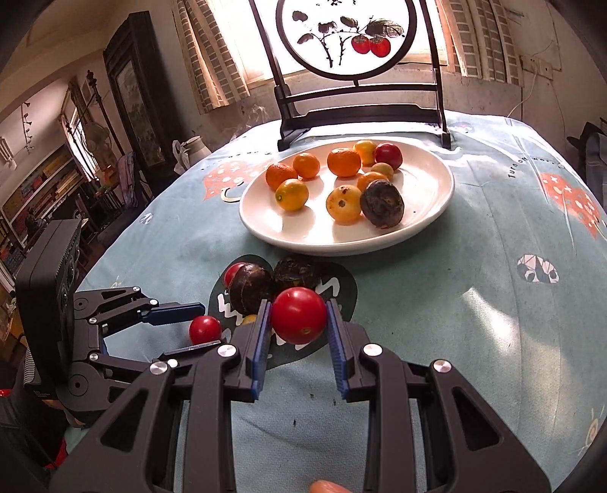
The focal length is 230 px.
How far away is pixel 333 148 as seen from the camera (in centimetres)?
35.3

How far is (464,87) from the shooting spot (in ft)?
2.089

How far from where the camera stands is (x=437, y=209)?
0.553ft

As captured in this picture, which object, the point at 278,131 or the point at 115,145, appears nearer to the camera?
the point at 278,131

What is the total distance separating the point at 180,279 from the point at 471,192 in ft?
1.219

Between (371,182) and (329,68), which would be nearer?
(371,182)

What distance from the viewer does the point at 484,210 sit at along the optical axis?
0.644 ft

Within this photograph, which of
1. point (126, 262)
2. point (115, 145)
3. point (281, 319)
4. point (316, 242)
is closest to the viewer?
point (281, 319)

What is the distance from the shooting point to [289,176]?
300 millimetres

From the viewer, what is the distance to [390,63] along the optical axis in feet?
1.011

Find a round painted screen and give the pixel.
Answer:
(341, 38)

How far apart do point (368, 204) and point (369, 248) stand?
0.152ft

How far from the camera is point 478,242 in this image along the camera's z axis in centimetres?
17.3

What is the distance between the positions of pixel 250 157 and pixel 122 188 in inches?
72.43

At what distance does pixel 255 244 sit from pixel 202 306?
3.70 inches

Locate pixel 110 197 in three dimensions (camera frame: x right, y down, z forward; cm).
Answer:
(-255.2, -67.6, 229.4)

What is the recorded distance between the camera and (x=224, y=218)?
12.86 inches

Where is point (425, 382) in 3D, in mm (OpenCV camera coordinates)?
(43, 47, 62)
